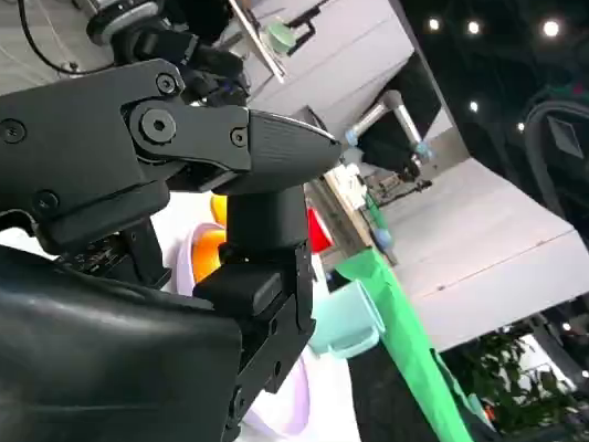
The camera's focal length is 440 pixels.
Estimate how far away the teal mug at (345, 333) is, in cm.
59.1
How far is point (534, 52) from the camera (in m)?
3.285
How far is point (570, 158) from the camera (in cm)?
360.0
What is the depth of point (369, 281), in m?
1.205
